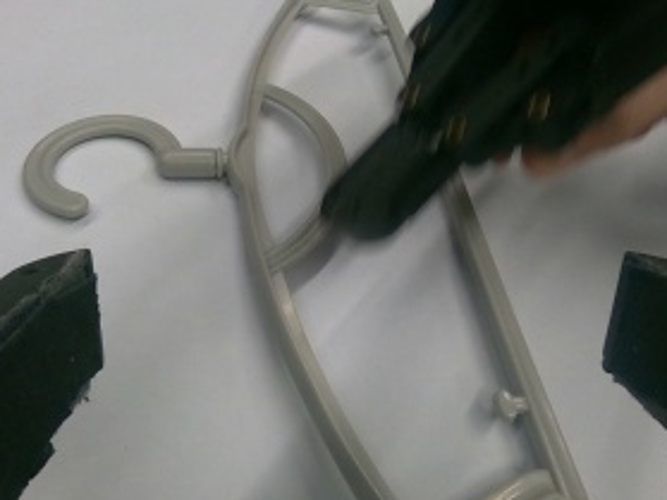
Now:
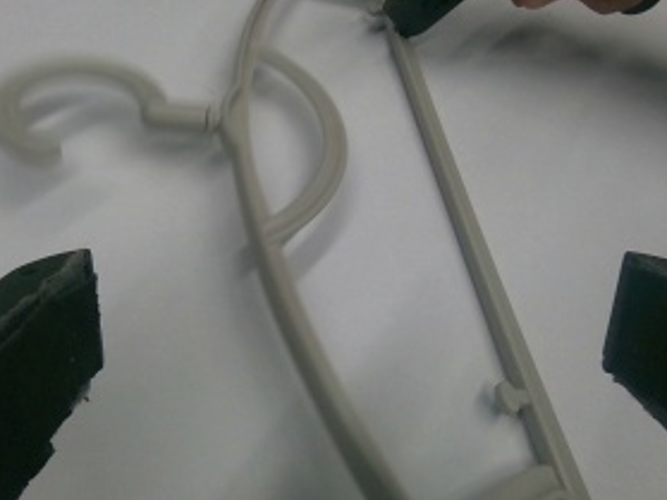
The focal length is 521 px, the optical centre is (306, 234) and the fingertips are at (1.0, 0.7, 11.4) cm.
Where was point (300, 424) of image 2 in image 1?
[297, 429]
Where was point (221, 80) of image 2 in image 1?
[229, 121]
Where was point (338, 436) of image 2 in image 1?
[328, 440]
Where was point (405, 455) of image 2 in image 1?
[394, 459]
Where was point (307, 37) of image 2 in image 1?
[309, 64]
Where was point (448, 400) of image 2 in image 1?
[442, 407]
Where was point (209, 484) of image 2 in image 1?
[215, 487]
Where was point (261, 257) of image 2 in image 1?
[262, 283]
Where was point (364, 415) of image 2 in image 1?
[354, 419]
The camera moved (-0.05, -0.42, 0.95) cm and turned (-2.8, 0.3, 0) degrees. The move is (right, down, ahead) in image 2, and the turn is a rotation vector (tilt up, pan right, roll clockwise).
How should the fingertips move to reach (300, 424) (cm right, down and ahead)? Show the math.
Same point in image 1: (297, 429)
Lens distortion: small
Corrected for the turn = (297, 429) rotated by (2.8, -0.3, 0) degrees = (294, 400)
Disparity in y = 400 − 424 = -24 px
Pixels from centre = 400 − 234 = 166 px
Depth = (focal length × move down − pixels from centre × move ahead) / disparity = (521 × (-0.42) − 166 × 0.95) / (-24) = (-218.82 − 157.7) / (-24) = -376.52 / (-24) = 15.7 cm
Right of the camera = (x − centre x) × depth / focal length = (300 − 306) × 15.7 / 521 = -0.2 cm
Down from the camera = (y − centre y) × depth / focal length = (424 − 234) × 15.7 / 521 = 5.7 cm
From the fingertips = (right, down, depth) − fingertips = (-0.2, 5.7, 15.7) − (1.0, 0.7, 11.4) = (-1.2, 5.0, 4.3) cm
Would the fingertips close on that exact spot? no
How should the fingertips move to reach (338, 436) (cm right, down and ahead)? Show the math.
Same point in image 1: (328, 440)
Lens distortion: small
Corrected for the turn = (328, 440) rotated by (2.8, -0.3, 0) degrees = (325, 411)
Disparity in y = 411 − 436 = -25 px
Pixels from centre = 411 − 234 = 177 px
Depth = (focal length × move down − pixels from centre × move ahead) / disparity = (521 × (-0.42) − 177 × 0.95) / (-25) = (-218.82 − 168.15) / (-25) = -386.97 / (-25) = 15.5 cm
Right of the camera = (x − centre x) × depth / focal length = (338 − 306) × 15.5 / 521 = 1.0 cm
Down from the camera = (y − centre y) × depth / focal length = (436 − 234) × 15.5 / 521 = 6.0 cm
From the fingertips = (right, down, depth) − fingertips = (1.0, 6.0, 15.5) − (1.0, 0.7, 11.4) = (0.0, 5.3, 4.1) cm
Would the fingertips close on that exact spot? no
